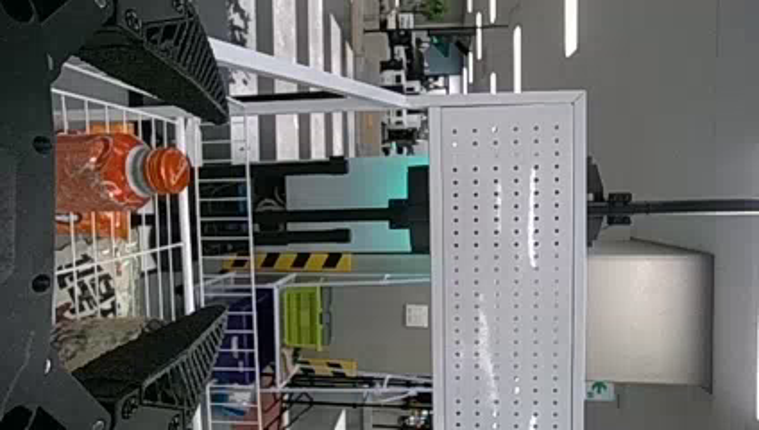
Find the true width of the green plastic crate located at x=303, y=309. That'd be about 196 mm.
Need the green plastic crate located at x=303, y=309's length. It measures roughly 291 mm.
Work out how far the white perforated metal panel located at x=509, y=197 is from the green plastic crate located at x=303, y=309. My estimate is 1640 mm.
